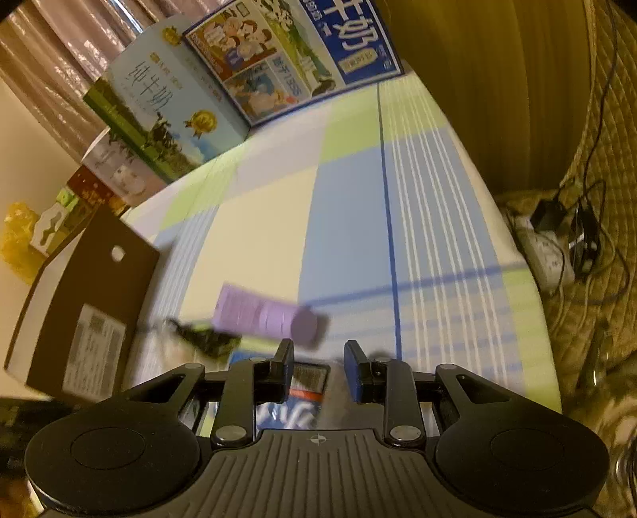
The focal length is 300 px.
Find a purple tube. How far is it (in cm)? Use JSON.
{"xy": [242, 312], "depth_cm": 22.2}
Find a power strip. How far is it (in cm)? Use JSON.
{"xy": [542, 256], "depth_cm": 40.2}
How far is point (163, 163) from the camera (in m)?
0.487
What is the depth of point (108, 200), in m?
0.563
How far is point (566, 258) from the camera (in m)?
0.390
